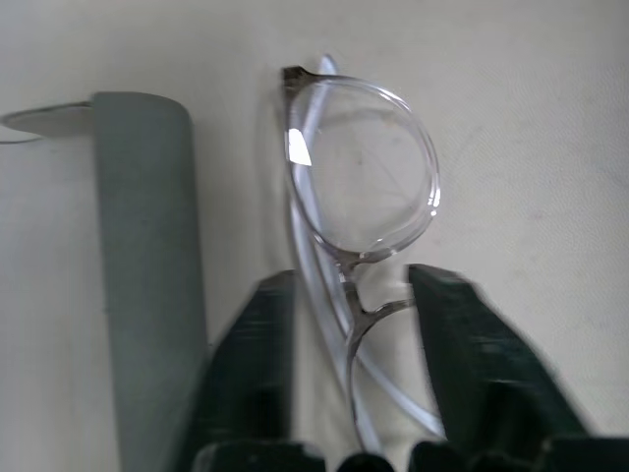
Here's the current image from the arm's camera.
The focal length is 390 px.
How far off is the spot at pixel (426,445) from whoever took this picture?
6.4 cm
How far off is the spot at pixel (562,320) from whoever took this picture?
11.0 cm
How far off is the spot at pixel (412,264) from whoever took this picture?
11.1 cm
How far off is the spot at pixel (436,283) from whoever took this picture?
10.0 cm
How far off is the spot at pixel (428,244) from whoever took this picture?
11.5 cm
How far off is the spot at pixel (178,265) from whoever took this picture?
11.2 cm
